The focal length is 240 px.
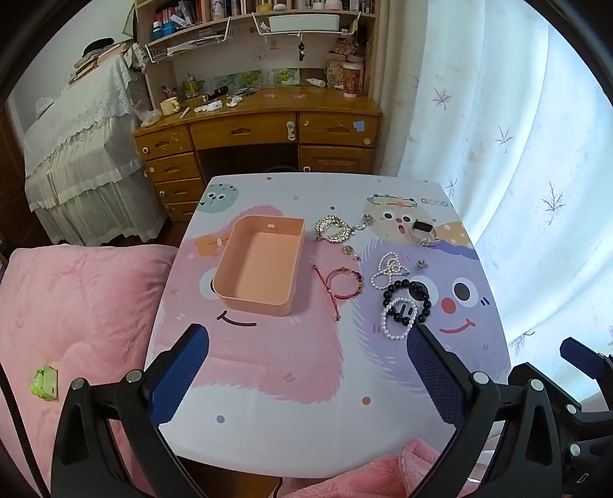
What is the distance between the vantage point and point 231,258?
1.342 ft

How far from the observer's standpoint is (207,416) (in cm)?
27.0

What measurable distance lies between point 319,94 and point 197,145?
62.4cm

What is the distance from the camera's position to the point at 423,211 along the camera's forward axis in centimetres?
51.6

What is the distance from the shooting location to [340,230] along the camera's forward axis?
47.7 centimetres

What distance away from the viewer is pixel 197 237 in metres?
0.473

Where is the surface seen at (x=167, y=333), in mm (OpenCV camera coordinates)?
(-239, 128, 344)

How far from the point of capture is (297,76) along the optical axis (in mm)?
1068

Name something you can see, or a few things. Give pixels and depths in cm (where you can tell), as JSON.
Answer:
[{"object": "wooden desk", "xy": [261, 126], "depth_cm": 86.1}, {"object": "red cord bracelet", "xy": [343, 284]}, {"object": "pearl necklace", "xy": [389, 267]}, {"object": "gold brooch", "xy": [332, 228], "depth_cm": 48.0}, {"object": "black bead bracelet", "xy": [426, 305]}, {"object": "white pearl bracelet", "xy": [397, 320]}]

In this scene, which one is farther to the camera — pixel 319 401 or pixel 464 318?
pixel 464 318

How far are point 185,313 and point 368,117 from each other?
0.925m

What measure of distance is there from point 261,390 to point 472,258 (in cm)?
49.5

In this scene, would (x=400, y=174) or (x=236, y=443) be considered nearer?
(x=236, y=443)

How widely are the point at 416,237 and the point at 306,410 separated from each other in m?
0.379

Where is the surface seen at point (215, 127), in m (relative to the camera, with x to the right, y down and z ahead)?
(-0.388, -0.571, 0.853)

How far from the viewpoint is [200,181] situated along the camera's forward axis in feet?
3.577

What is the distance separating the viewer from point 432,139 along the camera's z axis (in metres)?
0.538

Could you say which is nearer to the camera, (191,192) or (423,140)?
(423,140)
